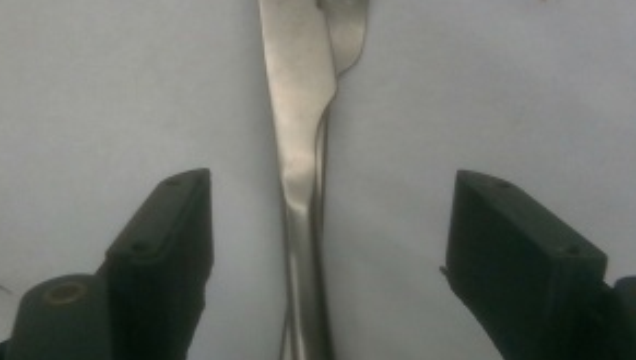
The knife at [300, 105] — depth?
Somewhere near 15.4 cm.
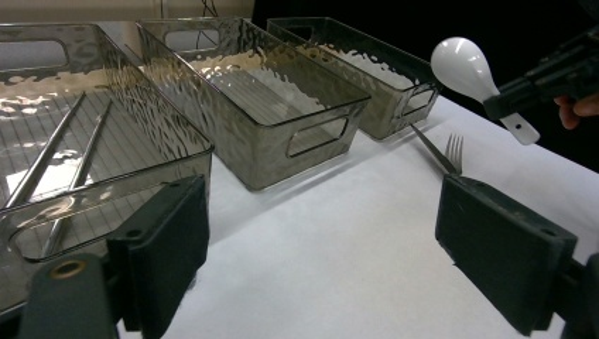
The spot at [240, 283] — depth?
Somewhere near 22.4 cm.
